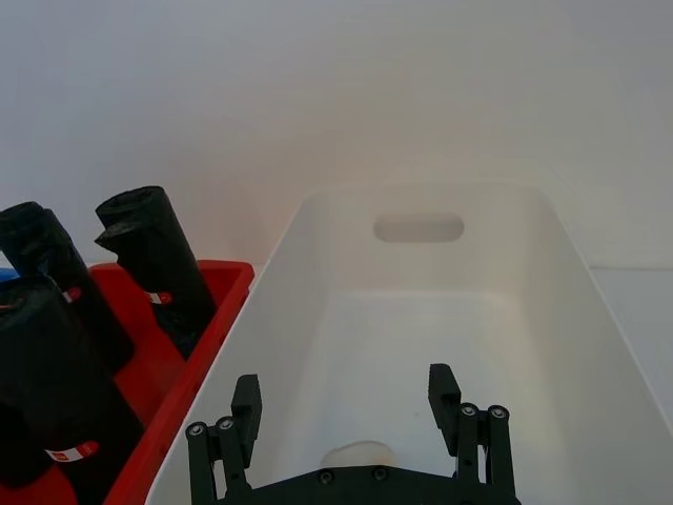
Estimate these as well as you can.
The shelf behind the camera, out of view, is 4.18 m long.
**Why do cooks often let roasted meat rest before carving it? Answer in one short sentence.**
Resting helps the meat keep more of its juices when it is cut.

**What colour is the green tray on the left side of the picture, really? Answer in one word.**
Red

**Can you tell me whether the spot at pixel column 406, row 384 or the white box seen at column 589, row 316 is closer to the camera?**
The white box seen at column 589, row 316

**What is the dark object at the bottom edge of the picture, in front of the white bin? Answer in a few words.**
A black two-fingered gripper

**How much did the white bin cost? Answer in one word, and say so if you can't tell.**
Unknown

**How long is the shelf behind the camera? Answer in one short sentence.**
The shelf behind the camera is 4.18 m long.

**Estimate the distance from the camera to the spot at pixel column 35, row 238.**
Around 30.0 centimeters

